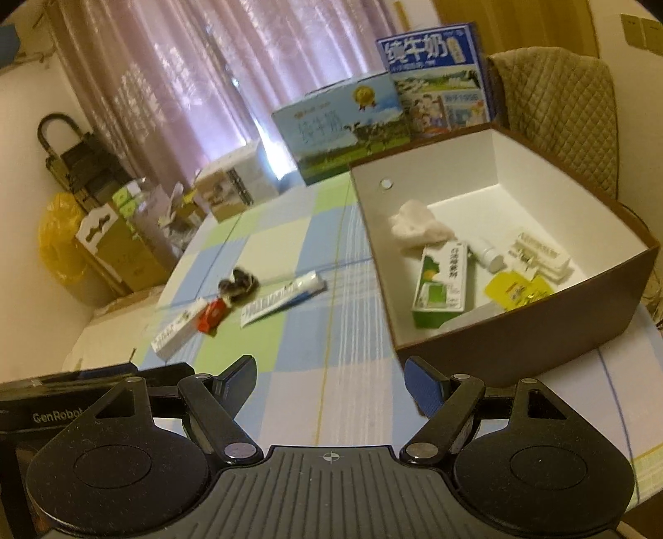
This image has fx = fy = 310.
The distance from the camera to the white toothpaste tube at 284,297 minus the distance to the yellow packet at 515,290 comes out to fifteen centimetres.
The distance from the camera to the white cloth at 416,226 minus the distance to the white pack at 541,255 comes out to seven centimetres.
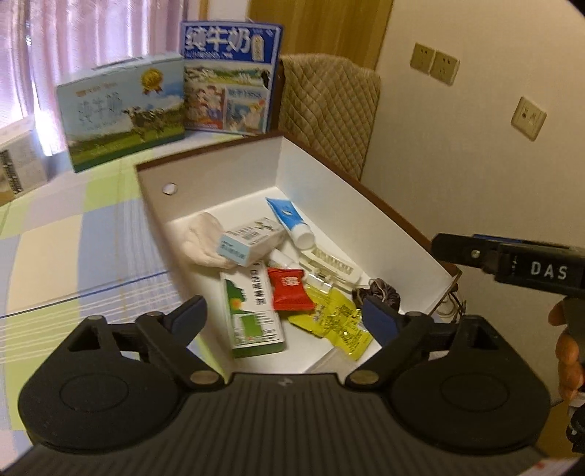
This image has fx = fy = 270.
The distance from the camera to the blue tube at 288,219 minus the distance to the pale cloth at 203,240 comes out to nine centimetres.
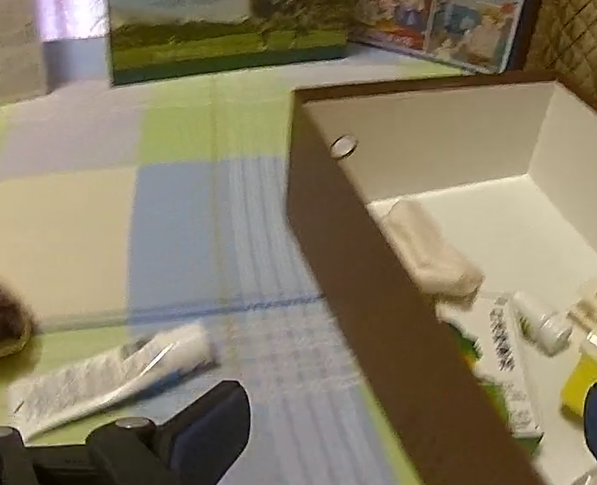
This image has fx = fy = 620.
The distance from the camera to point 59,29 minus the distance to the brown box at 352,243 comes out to one hundred fourteen centimetres.
